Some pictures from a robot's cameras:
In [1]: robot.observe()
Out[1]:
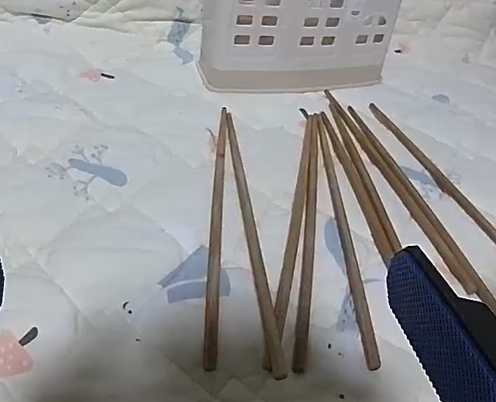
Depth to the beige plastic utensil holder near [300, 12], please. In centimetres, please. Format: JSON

{"result_cm": 39.1}

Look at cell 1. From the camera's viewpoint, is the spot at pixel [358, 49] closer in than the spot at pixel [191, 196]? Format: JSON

{"result": false}

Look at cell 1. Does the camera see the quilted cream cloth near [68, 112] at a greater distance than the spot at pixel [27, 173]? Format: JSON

{"result": true}

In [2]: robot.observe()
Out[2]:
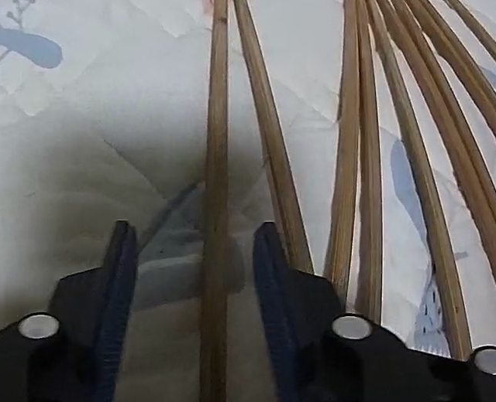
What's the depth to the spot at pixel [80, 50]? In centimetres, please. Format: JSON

{"result_cm": 18.1}

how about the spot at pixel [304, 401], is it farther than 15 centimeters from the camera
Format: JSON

{"result": false}

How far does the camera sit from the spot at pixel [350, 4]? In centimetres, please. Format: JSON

{"result_cm": 23.6}

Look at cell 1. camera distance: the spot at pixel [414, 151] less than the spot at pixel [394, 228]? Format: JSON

{"result": false}

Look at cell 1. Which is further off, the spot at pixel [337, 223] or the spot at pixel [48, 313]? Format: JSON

{"result": "spot at pixel [337, 223]"}

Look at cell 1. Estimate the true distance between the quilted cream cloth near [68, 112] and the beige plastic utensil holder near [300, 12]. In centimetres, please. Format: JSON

{"result_cm": 21.9}

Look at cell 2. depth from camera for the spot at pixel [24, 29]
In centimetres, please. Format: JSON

{"result_cm": 17.8}

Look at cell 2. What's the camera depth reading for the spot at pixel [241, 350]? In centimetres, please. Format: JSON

{"result_cm": 14.3}

